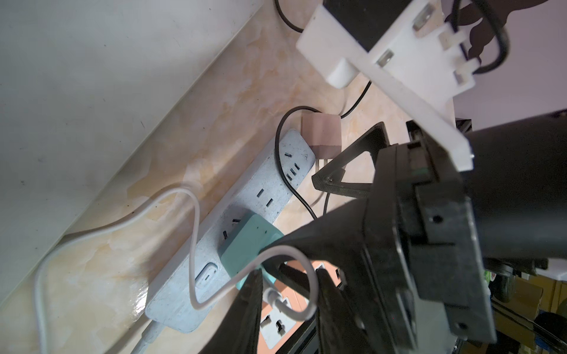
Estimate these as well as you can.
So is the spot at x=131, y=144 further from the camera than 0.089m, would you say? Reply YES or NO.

YES.

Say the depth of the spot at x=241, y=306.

About 0.070m.

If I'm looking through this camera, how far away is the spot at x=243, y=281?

About 0.141m.

